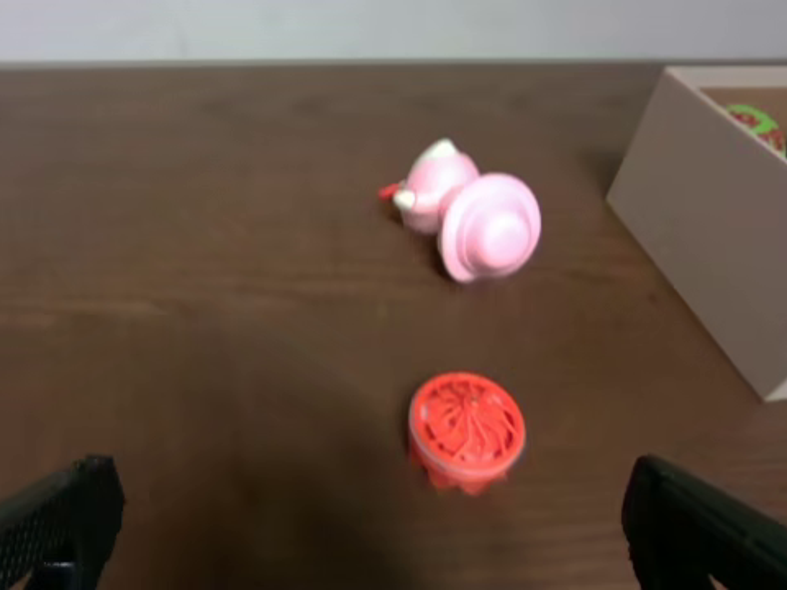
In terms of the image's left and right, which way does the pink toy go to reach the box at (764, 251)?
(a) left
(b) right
(b) right
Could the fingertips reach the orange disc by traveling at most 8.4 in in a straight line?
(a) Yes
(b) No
(a) Yes
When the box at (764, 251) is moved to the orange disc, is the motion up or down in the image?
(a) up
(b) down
(b) down
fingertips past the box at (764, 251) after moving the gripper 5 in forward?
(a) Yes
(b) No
(b) No
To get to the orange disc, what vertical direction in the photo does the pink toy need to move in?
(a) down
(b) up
(a) down
